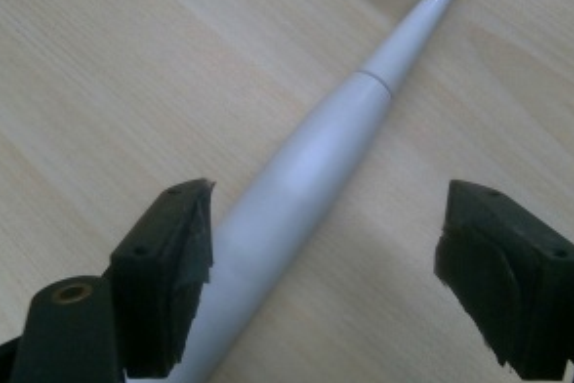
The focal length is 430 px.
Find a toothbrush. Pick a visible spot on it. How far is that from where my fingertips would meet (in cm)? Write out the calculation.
Where the fingertips would meet: at (321, 204), depth ≈ 11.2 cm
Toothbrush: at (315, 163), depth ≈ 13.7 cm
Forward = object depth − fingertip depth = 13.7 − 11.2 = 2.5 cm
Right of the fingertips ≈ 0.0 cm
Down from the fingertips ≈ -1.2 cm
Total distance = √(forward² + right² + down²) = √(2.5² + 0.0² + (-1.2)²) = 2.8 cm
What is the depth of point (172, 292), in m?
0.070
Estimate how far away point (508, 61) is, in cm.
15.7
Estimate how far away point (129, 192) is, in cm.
15.1
